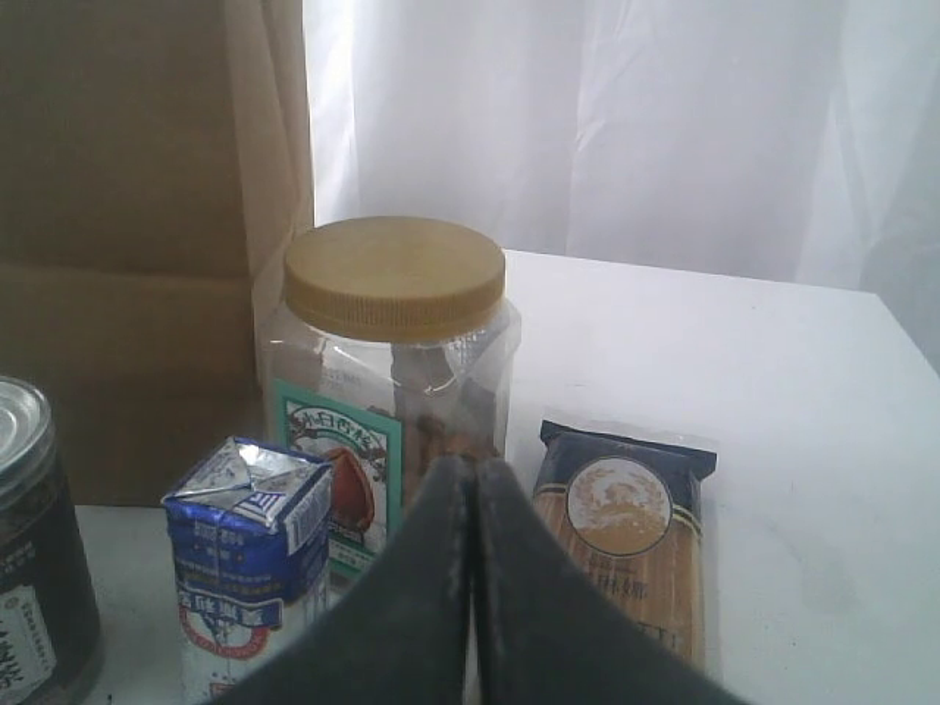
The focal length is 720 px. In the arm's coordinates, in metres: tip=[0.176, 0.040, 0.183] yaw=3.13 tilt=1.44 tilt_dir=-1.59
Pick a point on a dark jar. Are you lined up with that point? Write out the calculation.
Dark jar: at (37, 545)
Going straight down, the gripper lands: below the picture
Error right in the picture ~ -0.141 m
Error up in the picture ~ 0.092 m
Picture right, in the arm's axes = (cos(yaw), sin(yaw)) = (cos(3.13), sin(3.13)) = (-1.000, 0.012)
Picture up, in the arm's axes = (-sin(yaw), cos(yaw)) = (-0.012, -1.000)
Move = error right * picture right + error up * picture up = -0.141 * (-1.000, 0.012) + 0.092 * (-0.012, -1.000) = (0.140, -0.094) m
Goal = tip + move = (0.176, 0.040) + (0.140, -0.094) = (0.316, -0.054) m
Length of the move = sqrt(0.140**2 + (-0.094)**2) = 0.169 m
Lined up (within 0.02 m)? 0.169 >= 0.02, so no
